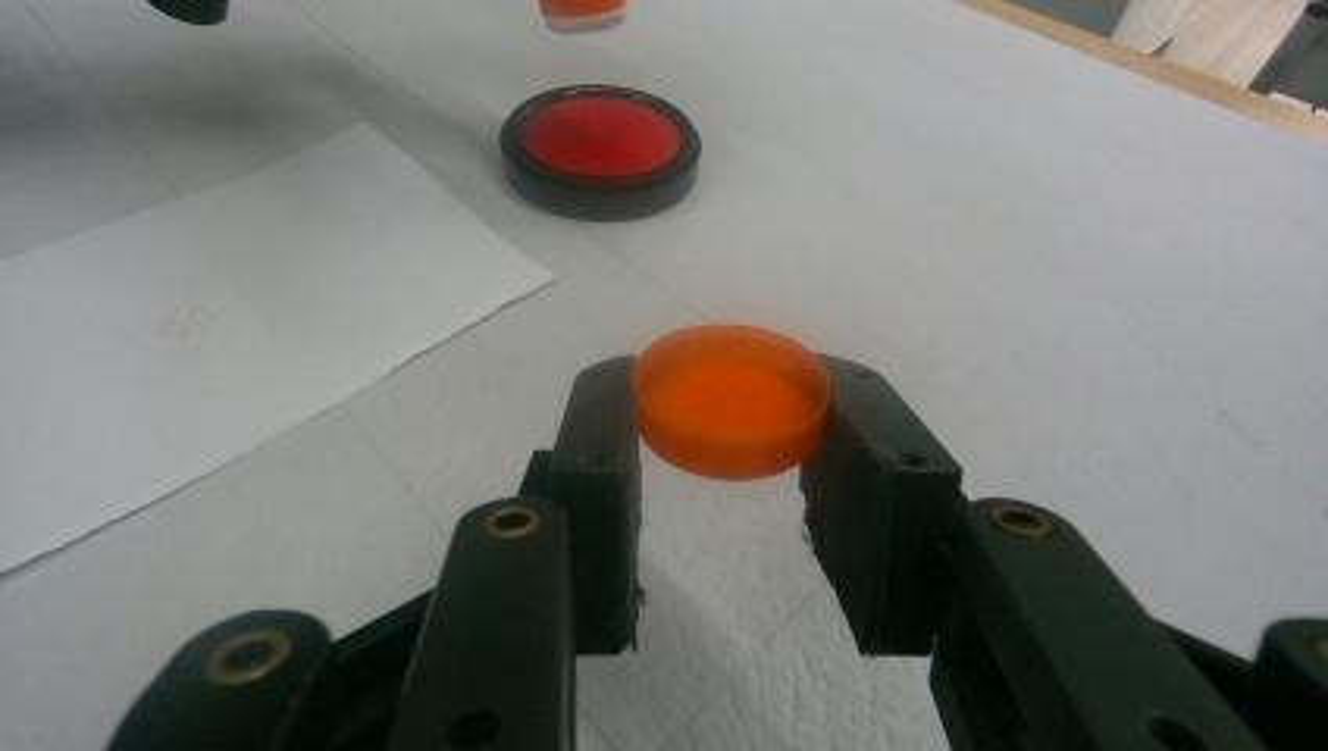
the depth move for the orange lid located at column 731, row 383 to reach the paper located at column 205, row 320, relative to the camera, is farther
In this photo, the way the paper located at column 205, row 320 must go, left or right, to reach the orange lid located at column 731, row 383 is right.
